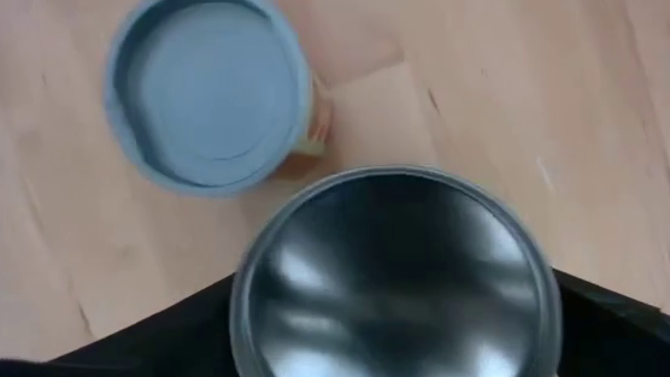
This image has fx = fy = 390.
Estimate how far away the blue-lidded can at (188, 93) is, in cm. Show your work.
Real size ≈ 6.5 cm
Endpoints: (105, 93), (310, 93)
Size in the image = 310 - 105 = 205 px
Depth = focal length * real size / size in the image = 390 * 6.5 / 205 = 12.4 cm
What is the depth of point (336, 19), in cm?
16.8
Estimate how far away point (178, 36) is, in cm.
12.6
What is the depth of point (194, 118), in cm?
12.9
